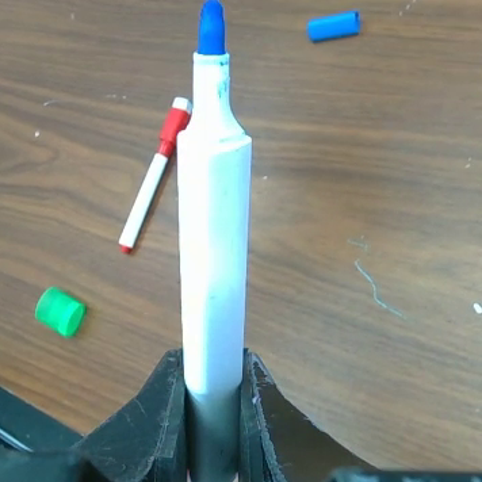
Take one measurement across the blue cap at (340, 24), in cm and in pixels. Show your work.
Real size: about 3.1 cm
Edges: (308, 31), (359, 21)
Size in the image = sqrt((359 - 308)^2 + (31 - 21)^2) = 52 px
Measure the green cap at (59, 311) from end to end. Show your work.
Real size: about 3.4 cm
Edges: (39, 299), (80, 323)
Size in the image = sqrt((80 - 39)^2 + (323 - 299)^2) = 48 px
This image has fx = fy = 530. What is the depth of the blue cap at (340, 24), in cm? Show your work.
Distance from the camera = focal length * real size / size in the image = 530 * 3.1 / 52 = 31.6 cm
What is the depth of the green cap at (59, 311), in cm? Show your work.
Distance from the camera = focal length * real size / size in the image = 530 * 3.4 / 48 = 37.5 cm
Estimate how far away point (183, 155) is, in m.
0.091
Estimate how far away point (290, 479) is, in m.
0.068
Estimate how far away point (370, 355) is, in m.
0.290
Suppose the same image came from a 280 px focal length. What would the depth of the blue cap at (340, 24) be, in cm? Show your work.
Distance from the camera = focal length * real size / size in the image = 280 * 3.1 / 52 = 16.7 cm
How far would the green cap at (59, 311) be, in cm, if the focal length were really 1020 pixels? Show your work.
Distance from the camera = focal length * real size / size in the image = 1020 * 3.4 / 48 = 72.2 cm
